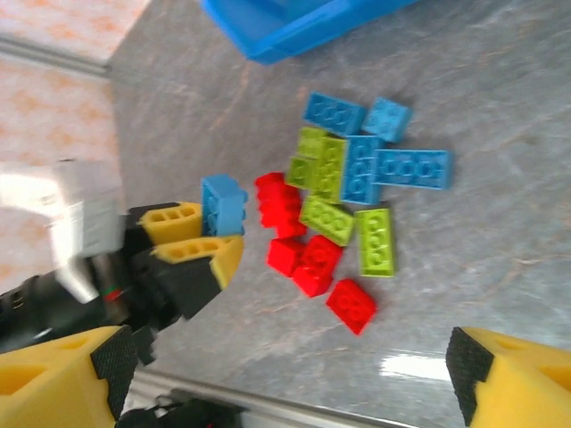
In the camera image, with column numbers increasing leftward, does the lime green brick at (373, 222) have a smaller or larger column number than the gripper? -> smaller
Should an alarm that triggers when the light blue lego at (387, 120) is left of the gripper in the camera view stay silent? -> yes
